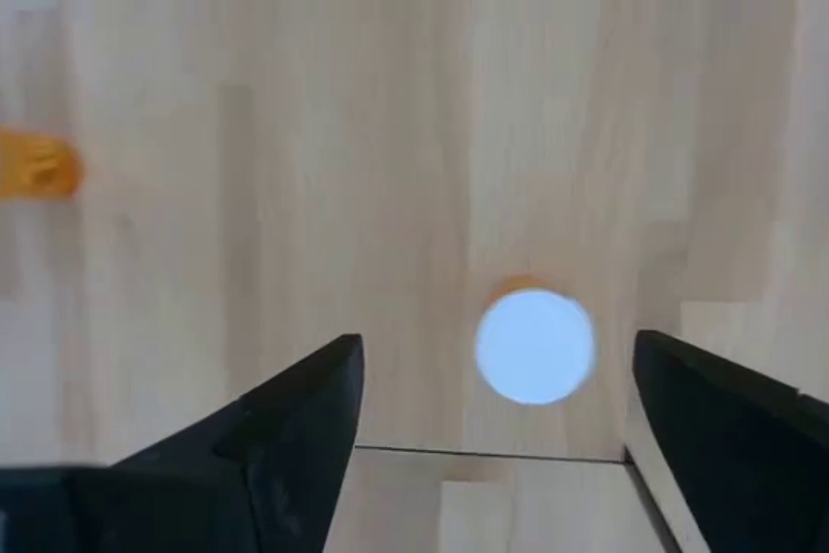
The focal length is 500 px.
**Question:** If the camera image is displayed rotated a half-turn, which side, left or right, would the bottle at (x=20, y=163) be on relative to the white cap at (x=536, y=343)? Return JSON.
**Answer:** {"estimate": "right"}

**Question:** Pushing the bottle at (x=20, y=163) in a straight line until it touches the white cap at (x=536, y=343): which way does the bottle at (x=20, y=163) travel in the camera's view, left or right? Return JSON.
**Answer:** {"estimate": "right"}

